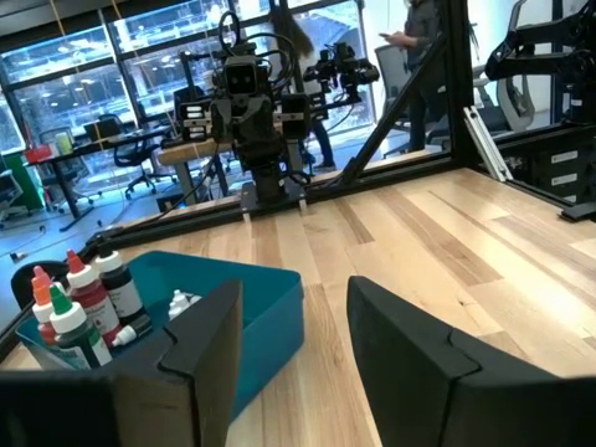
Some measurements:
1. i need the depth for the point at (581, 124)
0.77 m
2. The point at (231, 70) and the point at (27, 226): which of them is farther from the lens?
The point at (27, 226)
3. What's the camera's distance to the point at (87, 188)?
4.20 m
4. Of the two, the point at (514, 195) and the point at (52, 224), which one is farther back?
The point at (52, 224)
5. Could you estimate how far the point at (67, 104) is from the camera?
4.17 m
